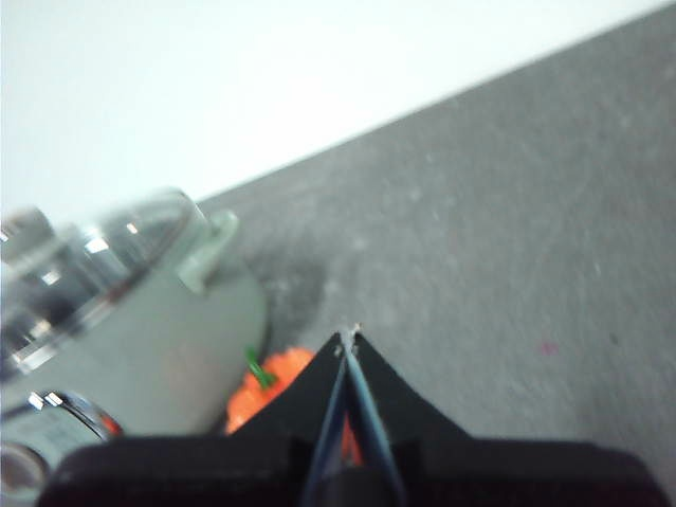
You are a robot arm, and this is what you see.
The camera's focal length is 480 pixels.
the pumpkin @ (x=270, y=386) distance from the point at (x=614, y=186) ... 31 cm.
which farther the point at (x=589, y=233) vs the pumpkin @ (x=270, y=386) ... The point at (x=589, y=233).
the pot @ (x=139, y=329) z distance from camera ... 31 cm.
